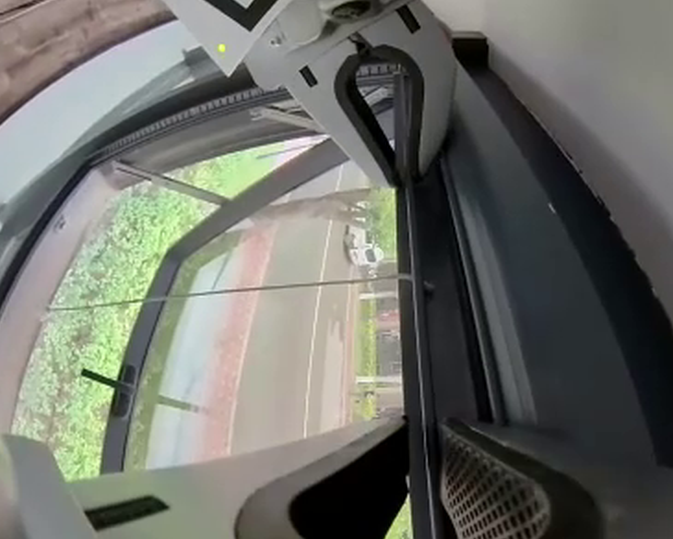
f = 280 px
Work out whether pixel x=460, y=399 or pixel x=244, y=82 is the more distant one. pixel x=244, y=82
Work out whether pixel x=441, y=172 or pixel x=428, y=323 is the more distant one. pixel x=441, y=172
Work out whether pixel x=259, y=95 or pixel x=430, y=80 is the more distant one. pixel x=259, y=95
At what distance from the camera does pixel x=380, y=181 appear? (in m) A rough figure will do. 0.17
